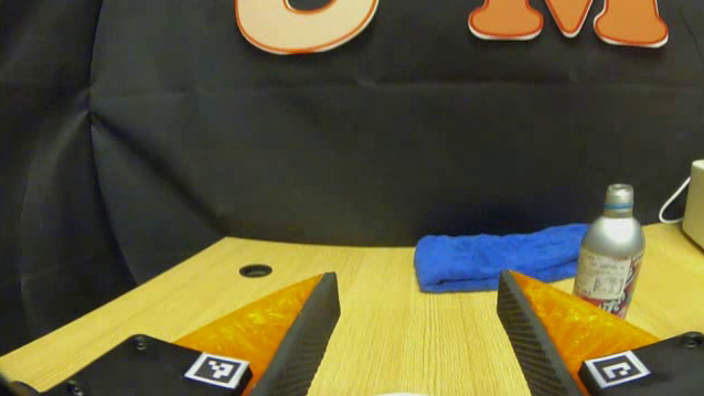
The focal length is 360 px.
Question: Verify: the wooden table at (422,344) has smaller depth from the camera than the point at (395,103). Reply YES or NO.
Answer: YES

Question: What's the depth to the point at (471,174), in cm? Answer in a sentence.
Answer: From where the picture was taken, the point at (471,174) is about 55.7 cm away.

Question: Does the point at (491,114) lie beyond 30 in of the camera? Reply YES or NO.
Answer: NO

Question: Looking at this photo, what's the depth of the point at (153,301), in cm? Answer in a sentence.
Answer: The z-distance from the camera to the point at (153,301) is 43.2 cm.

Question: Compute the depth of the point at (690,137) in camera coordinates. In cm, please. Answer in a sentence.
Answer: The distance from the camera to the point at (690,137) is 40.4 cm.

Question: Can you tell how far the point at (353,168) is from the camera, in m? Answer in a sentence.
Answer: The z-distance from the camera to the point at (353,168) is 0.603 m.

